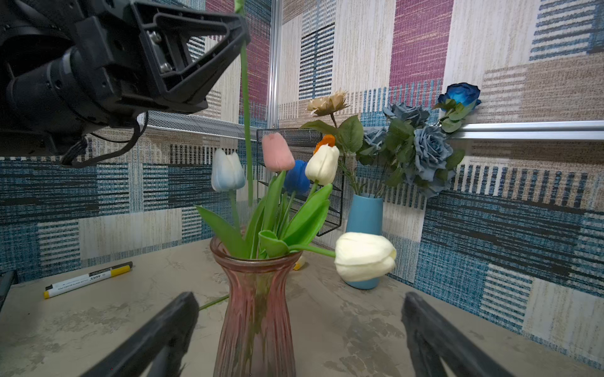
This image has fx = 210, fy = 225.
1. From the wrist camera's view, on which side of the gripper, right or left, could another object sit while sharing the blue vase's side?
right
2. In the unaltered camera image, is the blue vase to the right or left of the gripper?
right
